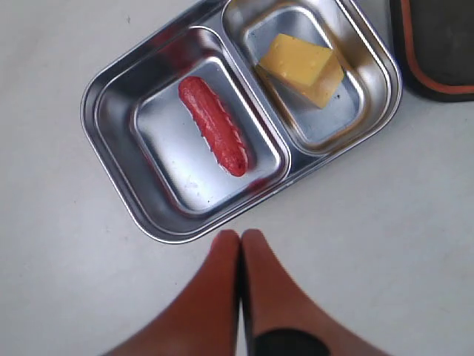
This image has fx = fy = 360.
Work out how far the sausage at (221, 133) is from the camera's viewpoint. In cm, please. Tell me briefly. The sausage at (221, 133) lies at roughly 31.0cm from the camera.
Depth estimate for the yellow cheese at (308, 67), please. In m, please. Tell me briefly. The distance between the lens and the yellow cheese at (308, 67) is 0.285m.
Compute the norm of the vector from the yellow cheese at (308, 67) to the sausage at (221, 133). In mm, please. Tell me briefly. From the yellow cheese at (308, 67) to the sausage at (221, 133) it is 89mm.
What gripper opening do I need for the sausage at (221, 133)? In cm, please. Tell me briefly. In reality, the sausage at (221, 133) is 2.8cm wide.
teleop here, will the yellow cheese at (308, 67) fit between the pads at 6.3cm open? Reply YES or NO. YES.
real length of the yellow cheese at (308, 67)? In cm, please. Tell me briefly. The estimate for the length of the yellow cheese at (308, 67) is 6.8cm.
